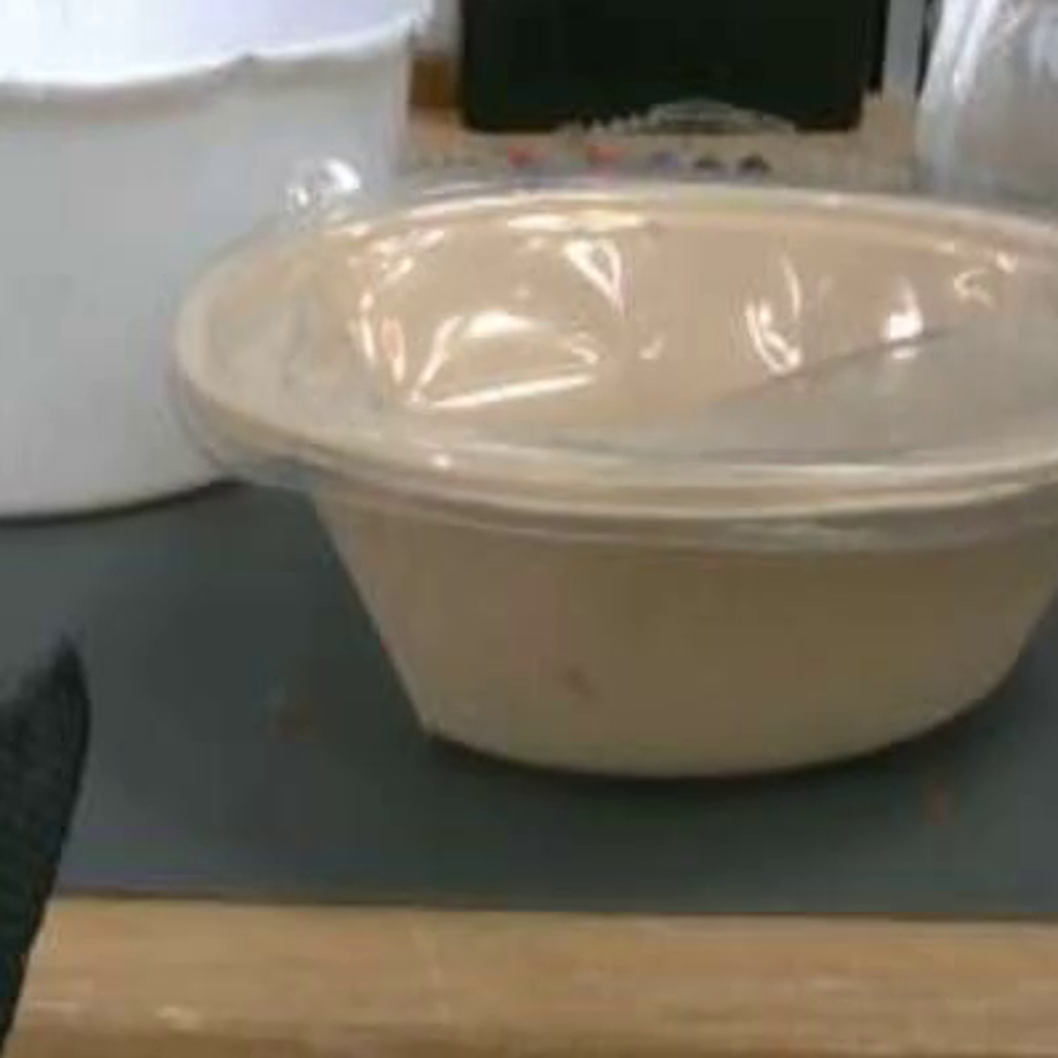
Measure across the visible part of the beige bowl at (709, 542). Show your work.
Real size ≈ 12.8 cm
Endpoints: (709, 190), (709, 772)
Size in the image = 772 - 190 = 582 px
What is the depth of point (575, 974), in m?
0.215
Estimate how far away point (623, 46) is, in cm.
68.9
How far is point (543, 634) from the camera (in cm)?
22.1
